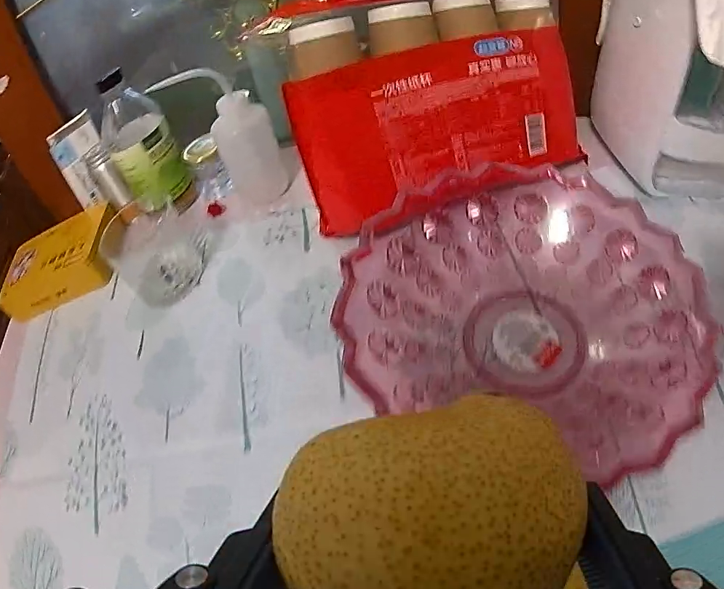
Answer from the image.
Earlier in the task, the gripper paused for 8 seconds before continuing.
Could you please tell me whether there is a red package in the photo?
Yes, there is.
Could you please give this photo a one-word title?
Pear
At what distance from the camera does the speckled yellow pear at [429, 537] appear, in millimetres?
65
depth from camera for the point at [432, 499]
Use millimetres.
69
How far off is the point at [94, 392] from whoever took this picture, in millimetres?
384
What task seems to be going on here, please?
Moving fruit to a pink dish
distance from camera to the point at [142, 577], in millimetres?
272
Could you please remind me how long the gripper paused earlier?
The gripper paused for 8 seconds.
